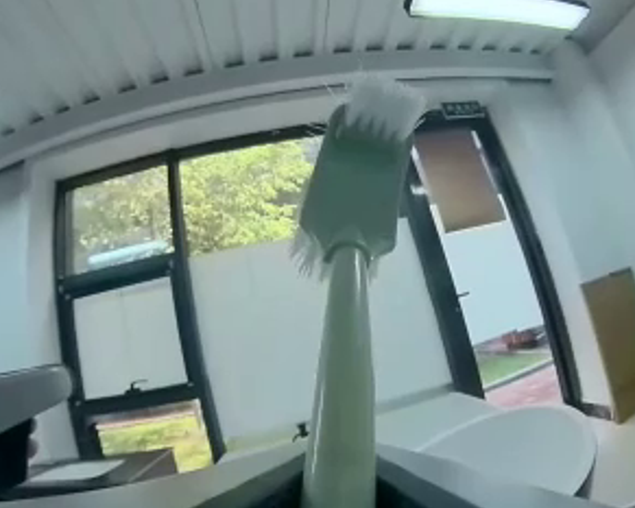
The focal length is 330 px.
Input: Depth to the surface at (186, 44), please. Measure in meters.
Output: The surface at (186, 44) lies at roughly 3.303 meters from the camera.
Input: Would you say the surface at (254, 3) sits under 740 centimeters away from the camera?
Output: yep
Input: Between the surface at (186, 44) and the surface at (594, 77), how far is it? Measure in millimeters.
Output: The 3D distance between the surface at (594, 77) and the surface at (186, 44) comes to 5713 millimeters.
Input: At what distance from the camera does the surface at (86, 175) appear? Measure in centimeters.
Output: Measured from the camera, the surface at (86, 175) is 415.1 centimeters away.
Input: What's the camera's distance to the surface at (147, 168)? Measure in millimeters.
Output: Looking through the camera, the surface at (147, 168) is about 4240 millimeters away.
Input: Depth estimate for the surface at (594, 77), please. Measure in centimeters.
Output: The estimated depth of the surface at (594, 77) from the camera is 380.0 centimeters.
